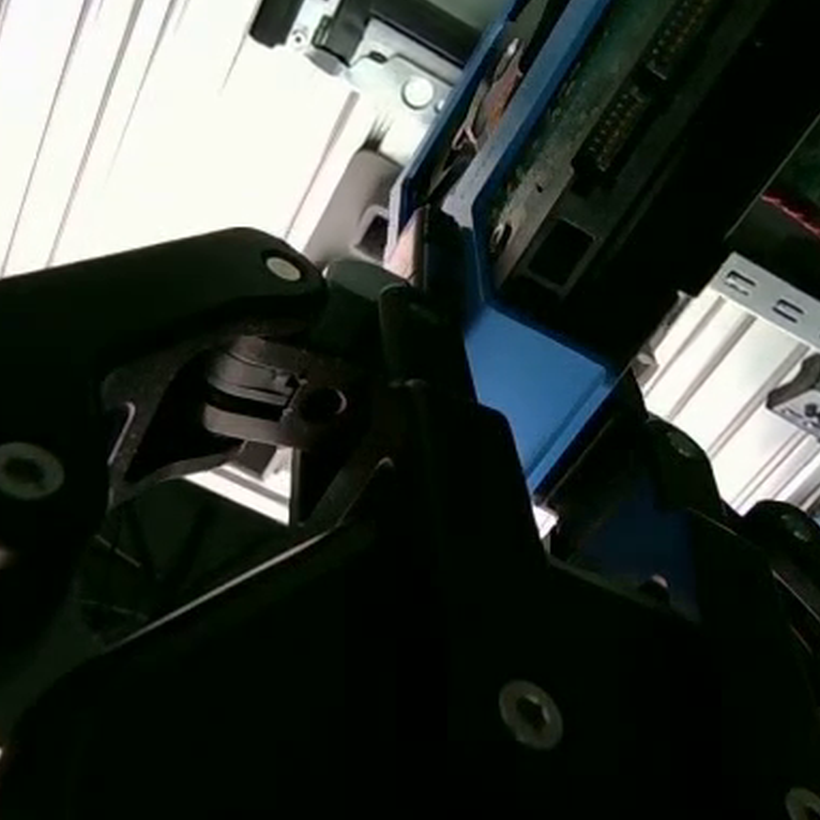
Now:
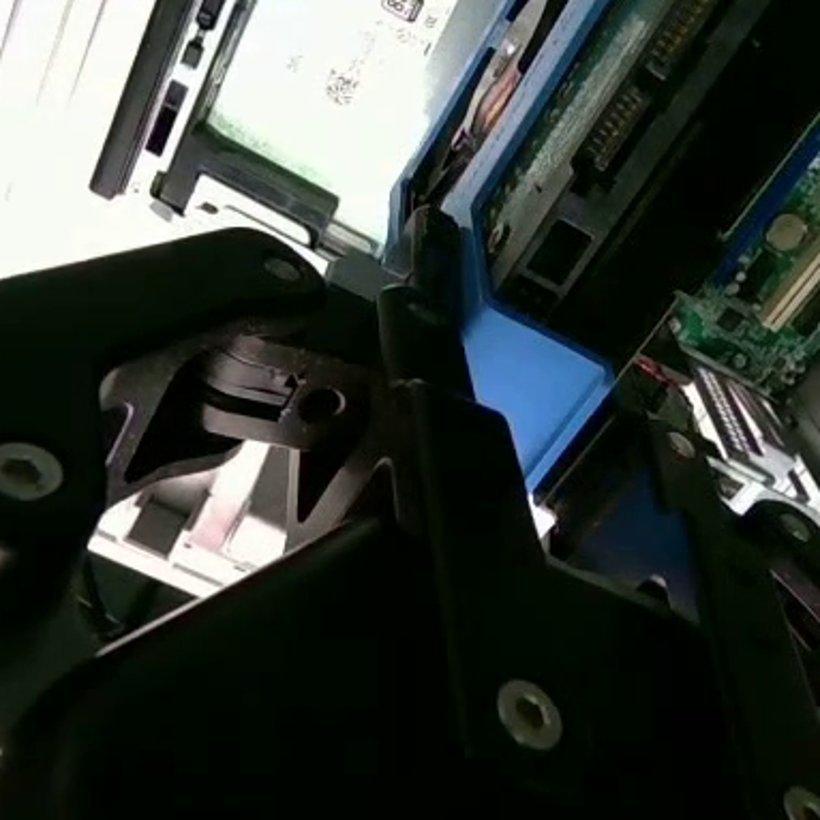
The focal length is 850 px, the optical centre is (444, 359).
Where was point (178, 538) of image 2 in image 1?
[270, 458]
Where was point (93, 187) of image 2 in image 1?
[253, 33]
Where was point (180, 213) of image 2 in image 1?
[346, 63]
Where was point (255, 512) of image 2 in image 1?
hidden
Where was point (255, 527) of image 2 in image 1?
hidden
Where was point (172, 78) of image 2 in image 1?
out of view
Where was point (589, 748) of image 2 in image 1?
on the gripper
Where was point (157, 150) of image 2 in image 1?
out of view
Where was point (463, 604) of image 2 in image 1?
on the gripper
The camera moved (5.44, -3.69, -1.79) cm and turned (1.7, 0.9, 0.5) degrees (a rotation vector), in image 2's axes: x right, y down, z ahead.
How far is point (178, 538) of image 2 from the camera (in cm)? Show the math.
Match in image 1: (270, 458)
Lens distortion: small
Without the rotation = (270, 458) rotated by (-1.7, -0.9, -0.5) degrees = (256, 486)
Parallax in x = 256 - 178 = 78 px
Pixels from centre = 256 - 444 = -188 px
Depth = (focal length * move right - pixels from centre * move ahead) / parallax = (850 * 5.44 - (-188) * (-1.79)) / 78 = (4624 - 336.52) / 78 = 4287.48 / 78 = 55.0 cm
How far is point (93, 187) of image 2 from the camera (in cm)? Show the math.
Match in image 1: (253, 33)
Lens distortion: small
Without the rotation = (253, 33) rotated by (-1.7, -0.9, -0.5) degrees = (238, 62)
Parallax in x = 238 - 93 = 145 px
Pixels from centre = 238 - 444 = -206 px
Depth = (focal length * move right - pixels from centre * move ahead) / parallax = (850 * 5.44 - (-206) * (-1.79)) / 145 = (4624 - 368.74) / 145 = 4255.26 / 145 = 29.3 cm
